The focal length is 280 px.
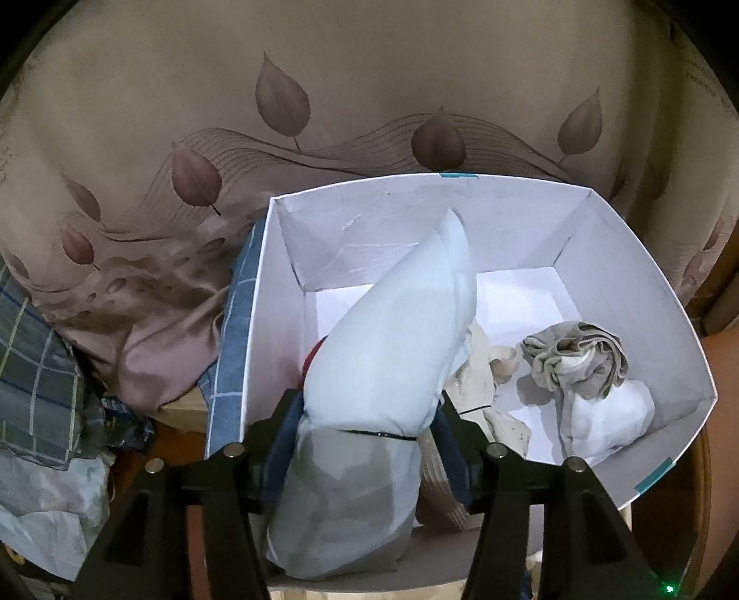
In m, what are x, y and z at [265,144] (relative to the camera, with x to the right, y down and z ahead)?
(-0.105, -0.184, 0.248)

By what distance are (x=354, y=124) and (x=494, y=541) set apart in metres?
0.304

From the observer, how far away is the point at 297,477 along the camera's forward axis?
3.64 inches

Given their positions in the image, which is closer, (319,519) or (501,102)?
(319,519)

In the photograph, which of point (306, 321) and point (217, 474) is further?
point (306, 321)

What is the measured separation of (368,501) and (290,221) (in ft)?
0.676

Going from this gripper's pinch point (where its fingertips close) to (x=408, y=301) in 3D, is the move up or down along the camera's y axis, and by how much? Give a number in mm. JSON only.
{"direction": "up", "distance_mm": 41}

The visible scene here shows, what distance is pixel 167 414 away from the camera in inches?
18.42

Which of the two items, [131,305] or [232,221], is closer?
[232,221]

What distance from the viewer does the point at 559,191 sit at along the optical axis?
0.669 feet

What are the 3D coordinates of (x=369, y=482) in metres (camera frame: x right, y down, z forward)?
(0.002, 0.059, 0.089)

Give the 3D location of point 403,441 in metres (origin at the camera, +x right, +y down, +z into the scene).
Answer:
(0.014, 0.046, 0.098)

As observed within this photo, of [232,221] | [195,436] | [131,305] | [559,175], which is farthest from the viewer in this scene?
[195,436]

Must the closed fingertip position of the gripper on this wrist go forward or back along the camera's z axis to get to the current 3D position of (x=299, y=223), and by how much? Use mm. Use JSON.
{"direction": "forward", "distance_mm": 91}

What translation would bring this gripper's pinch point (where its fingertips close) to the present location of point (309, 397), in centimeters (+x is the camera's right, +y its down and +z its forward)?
(-2.2, -0.3, -2.2)

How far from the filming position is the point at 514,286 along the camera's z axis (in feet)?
0.890

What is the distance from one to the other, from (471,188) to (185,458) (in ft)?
2.764

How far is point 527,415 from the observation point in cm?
20.2

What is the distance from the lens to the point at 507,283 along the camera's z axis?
10.77 inches

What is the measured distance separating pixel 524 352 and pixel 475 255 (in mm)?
108

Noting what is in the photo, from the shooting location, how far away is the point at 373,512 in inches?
3.36

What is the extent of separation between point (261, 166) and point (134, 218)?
7.13 inches

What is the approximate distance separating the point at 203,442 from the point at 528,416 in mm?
742

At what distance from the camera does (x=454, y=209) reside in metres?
0.224

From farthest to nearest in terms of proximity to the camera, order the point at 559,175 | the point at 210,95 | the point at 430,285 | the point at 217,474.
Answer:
1. the point at 559,175
2. the point at 210,95
3. the point at 430,285
4. the point at 217,474

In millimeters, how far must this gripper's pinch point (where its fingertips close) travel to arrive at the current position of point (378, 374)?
32

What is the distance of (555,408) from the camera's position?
200 mm
